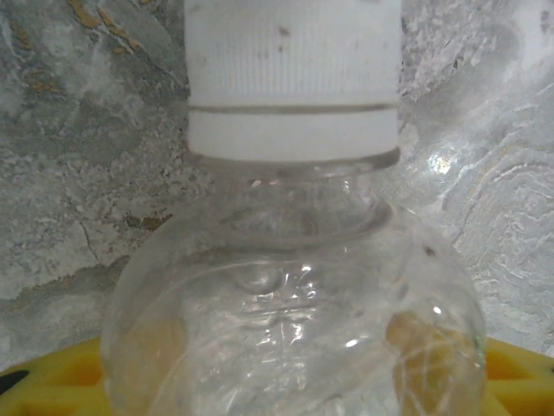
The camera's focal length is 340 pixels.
The white cap at column 293, row 69 from the spot at column 102, row 260, distance? Round it. ~7 centimetres
The spot at column 128, row 243 from the spot at column 200, row 220, distance? Round it. ~2 centimetres
The spot at column 495, row 330 from the spot at column 352, row 249, distance? Round it. ~7 centimetres
